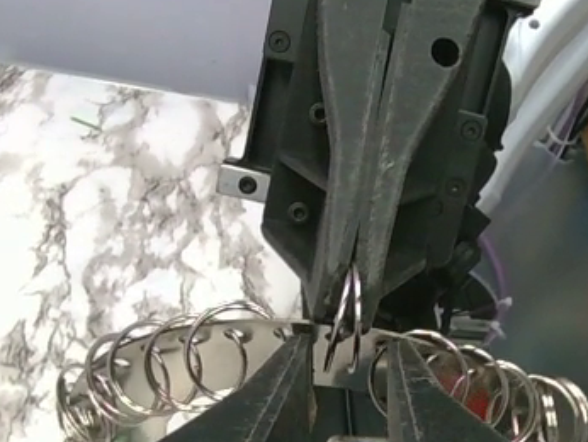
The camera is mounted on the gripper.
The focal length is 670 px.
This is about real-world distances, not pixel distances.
The distance separating the point at (x=31, y=439) and the point at (x=0, y=175) is roughly 9.7 in.
Of the two, the point at (x=294, y=46) and the point at (x=0, y=175), the one nearest the camera is the point at (x=294, y=46).
The point at (x=288, y=63) is at a depth of 8.1 in.
